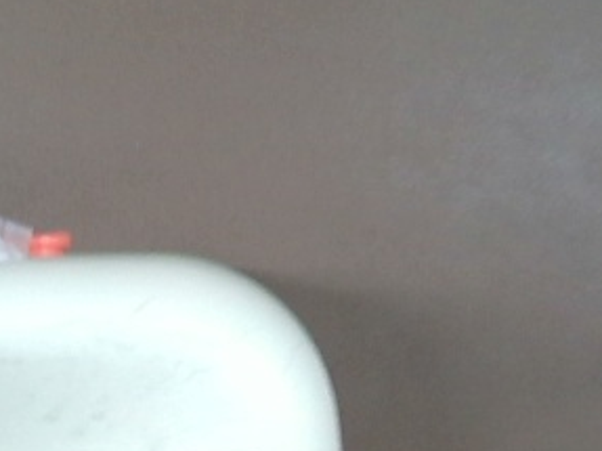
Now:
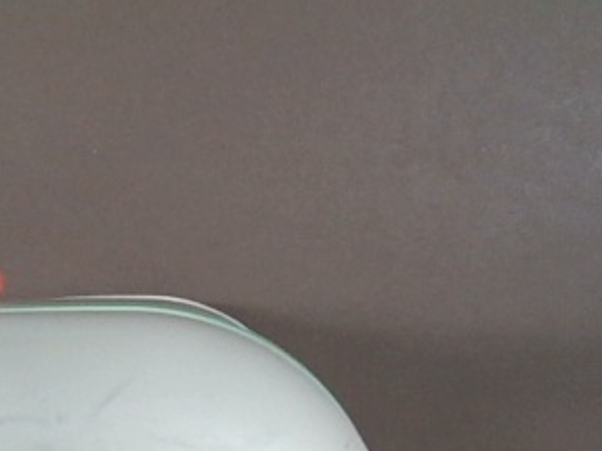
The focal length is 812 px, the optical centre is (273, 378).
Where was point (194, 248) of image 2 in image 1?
[214, 223]
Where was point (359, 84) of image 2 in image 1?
[348, 93]
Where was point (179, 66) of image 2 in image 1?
[205, 78]
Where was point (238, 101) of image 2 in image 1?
[251, 106]
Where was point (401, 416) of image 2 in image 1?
[380, 361]
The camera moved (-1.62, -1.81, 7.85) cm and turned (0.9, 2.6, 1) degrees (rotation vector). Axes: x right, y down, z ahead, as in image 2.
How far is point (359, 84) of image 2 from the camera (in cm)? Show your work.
In image 1: (348, 93)
Lens distortion: small
Corrected for the turn = (348, 93) rotated by (-0.9, -2.6, -1) degrees = (306, 107)
Shift in x = 306 − 359 = -53 px
Pixels from centre = 306 − 273 = 33 px
Depth = (focal length × move right − pixels from centre × move ahead) ÷ shift = (812 × (-1.62) − 33 × 7.85) ÷ (-53) = (-1315.44 − 259.05) ÷ (-53) = -1574.49 ÷ (-53) = 29.7 cm
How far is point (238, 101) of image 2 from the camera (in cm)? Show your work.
In image 1: (251, 106)
Lens distortion: small
Corrected for the turn = (251, 106) rotated by (-0.9, -2.6, -1) degrees = (210, 120)
Shift in x = 210 − 238 = -28 px
Pixels from centre = 210 − 273 = -63 px
Depth = (focal length × move right − pixels from centre × move ahead) ÷ shift = (812 × (-1.62) − (-63) × 7.85) ÷ (-28) = (-1315.44 − (-494.55)) ÷ (-28) = -820.89 ÷ (-28) = 29.3 cm
